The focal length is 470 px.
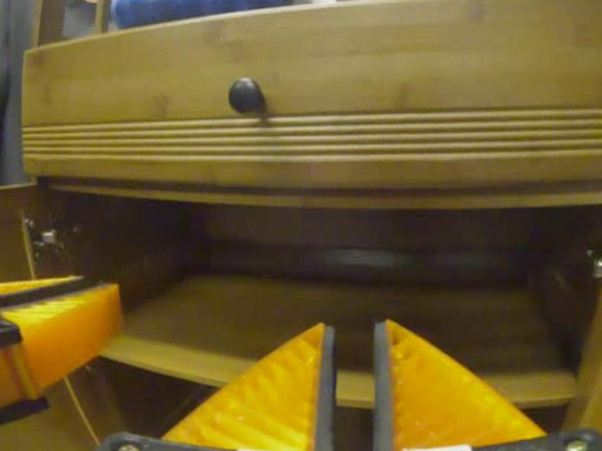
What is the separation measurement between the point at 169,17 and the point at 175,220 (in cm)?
42.6

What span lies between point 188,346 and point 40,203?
0.836ft

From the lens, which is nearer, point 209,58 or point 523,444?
point 523,444

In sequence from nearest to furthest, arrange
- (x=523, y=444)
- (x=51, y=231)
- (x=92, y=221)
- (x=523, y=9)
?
1. (x=523, y=444)
2. (x=523, y=9)
3. (x=51, y=231)
4. (x=92, y=221)

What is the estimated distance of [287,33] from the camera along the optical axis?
306 mm

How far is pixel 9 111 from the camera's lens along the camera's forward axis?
2.773 ft

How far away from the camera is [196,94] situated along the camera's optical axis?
1.092 feet

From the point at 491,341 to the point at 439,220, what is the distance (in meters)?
0.263

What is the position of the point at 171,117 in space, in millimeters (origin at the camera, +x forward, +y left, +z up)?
(342, 104, 93)

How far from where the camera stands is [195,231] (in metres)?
0.798

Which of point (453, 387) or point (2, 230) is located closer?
point (453, 387)

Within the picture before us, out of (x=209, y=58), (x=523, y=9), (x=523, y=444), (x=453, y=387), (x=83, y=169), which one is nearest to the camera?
(x=523, y=444)

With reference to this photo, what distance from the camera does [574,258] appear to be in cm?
42.6

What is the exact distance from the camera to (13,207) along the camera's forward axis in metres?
0.396

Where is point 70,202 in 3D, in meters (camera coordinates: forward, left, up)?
(0.479, 0.265, 0.019)

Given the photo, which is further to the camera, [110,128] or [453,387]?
[110,128]

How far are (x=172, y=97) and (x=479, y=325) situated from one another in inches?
18.12

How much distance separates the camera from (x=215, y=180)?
338mm

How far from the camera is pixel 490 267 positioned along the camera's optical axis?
679mm

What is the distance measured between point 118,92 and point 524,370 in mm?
493

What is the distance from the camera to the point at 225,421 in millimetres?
100

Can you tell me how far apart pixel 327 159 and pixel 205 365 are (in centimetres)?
32.5

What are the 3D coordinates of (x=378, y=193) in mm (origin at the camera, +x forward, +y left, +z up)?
(318, -54, 25)
